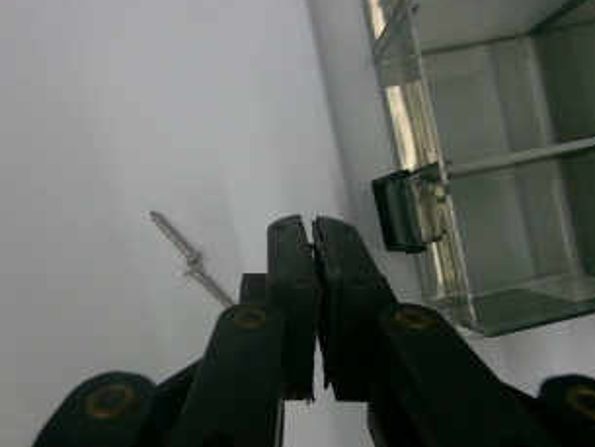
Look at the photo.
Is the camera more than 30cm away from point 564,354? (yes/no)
No.
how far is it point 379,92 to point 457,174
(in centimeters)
4.3
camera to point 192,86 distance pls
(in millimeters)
157
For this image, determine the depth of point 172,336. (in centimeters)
15.5
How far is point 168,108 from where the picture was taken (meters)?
0.156
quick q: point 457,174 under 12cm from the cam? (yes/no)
No.
